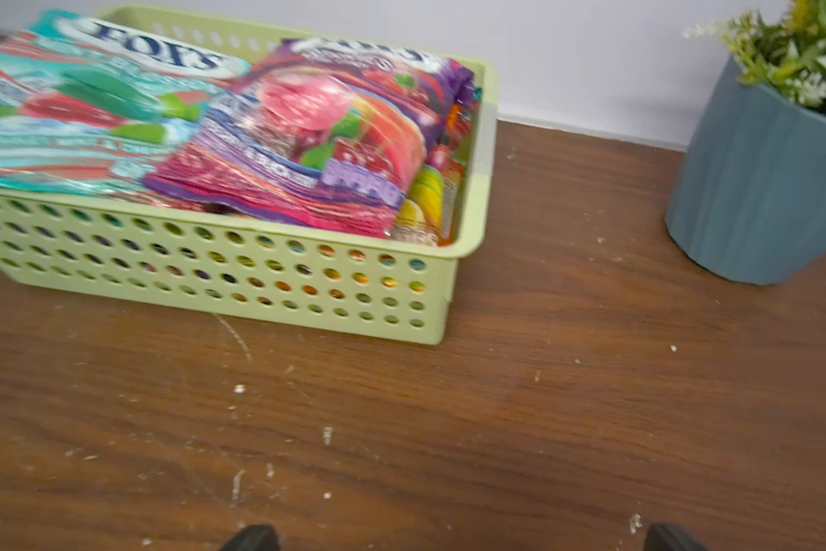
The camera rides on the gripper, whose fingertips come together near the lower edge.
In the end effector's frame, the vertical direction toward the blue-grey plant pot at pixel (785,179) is up.
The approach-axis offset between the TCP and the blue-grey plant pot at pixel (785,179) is 20 cm.
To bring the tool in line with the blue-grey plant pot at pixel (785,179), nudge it right.
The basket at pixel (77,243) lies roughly 25 cm from the fingertips.
